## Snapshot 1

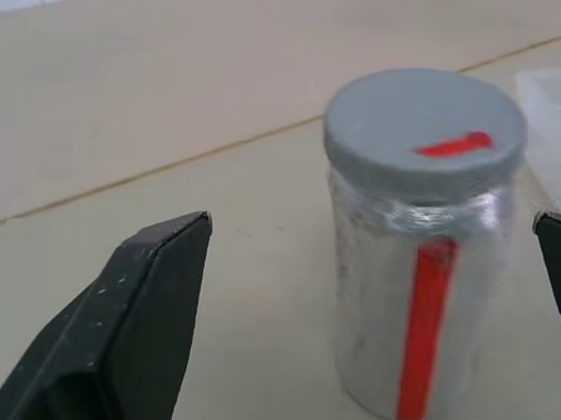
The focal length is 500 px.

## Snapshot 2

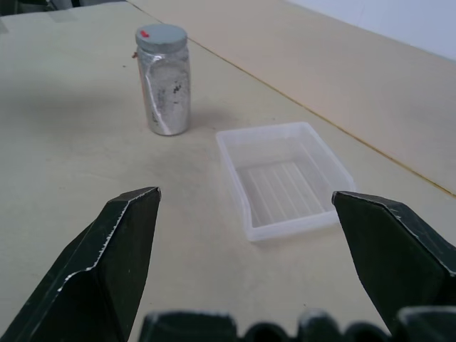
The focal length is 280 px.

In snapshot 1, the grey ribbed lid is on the right.
